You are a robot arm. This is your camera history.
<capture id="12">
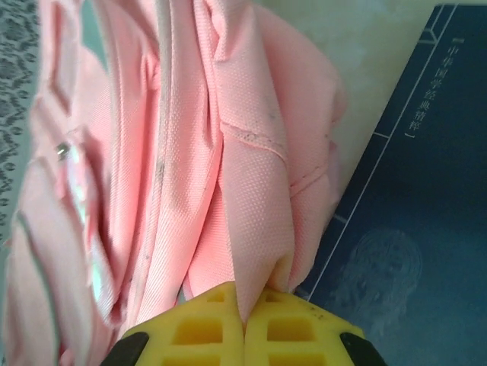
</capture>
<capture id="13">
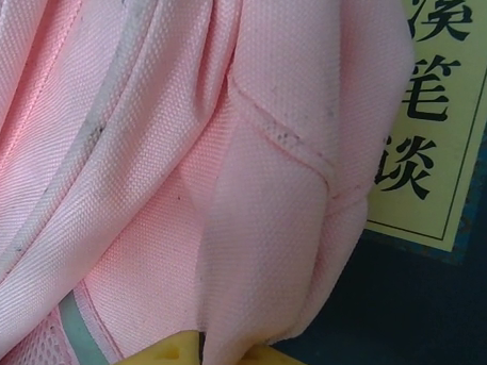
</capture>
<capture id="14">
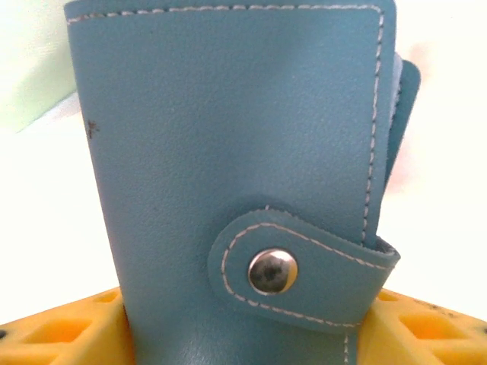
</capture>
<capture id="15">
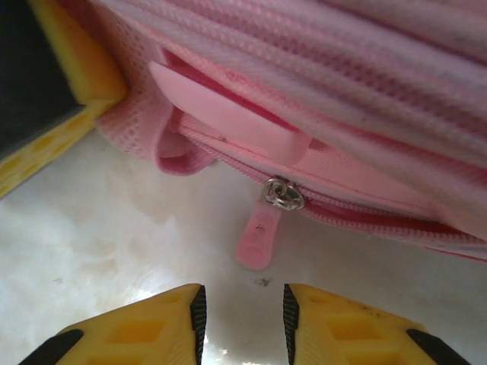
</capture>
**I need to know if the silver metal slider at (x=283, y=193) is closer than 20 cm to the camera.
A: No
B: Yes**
B

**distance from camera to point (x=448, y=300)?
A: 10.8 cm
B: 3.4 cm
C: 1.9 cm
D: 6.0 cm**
A

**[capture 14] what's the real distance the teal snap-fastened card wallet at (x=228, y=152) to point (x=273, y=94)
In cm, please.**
1.3 cm

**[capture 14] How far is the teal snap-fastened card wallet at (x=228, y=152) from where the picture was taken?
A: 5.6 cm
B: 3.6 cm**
A

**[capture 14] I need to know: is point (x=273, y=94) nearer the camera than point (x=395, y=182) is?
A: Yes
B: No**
A

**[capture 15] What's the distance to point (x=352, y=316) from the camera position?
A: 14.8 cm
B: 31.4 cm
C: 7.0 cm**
C

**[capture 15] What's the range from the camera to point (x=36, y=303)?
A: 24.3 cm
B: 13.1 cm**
B

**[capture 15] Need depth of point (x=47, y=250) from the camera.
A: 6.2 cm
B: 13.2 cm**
B

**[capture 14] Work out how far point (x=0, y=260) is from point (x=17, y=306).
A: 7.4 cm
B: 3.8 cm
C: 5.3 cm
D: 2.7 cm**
D

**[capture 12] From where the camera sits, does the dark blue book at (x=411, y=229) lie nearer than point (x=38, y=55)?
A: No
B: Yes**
B

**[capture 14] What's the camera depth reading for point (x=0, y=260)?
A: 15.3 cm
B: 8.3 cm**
A

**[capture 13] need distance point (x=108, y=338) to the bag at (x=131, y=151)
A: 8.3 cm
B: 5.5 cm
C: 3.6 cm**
B

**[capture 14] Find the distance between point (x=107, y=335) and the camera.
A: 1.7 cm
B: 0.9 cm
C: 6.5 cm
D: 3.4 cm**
C

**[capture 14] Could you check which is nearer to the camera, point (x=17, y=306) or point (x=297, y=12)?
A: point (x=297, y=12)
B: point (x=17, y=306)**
A

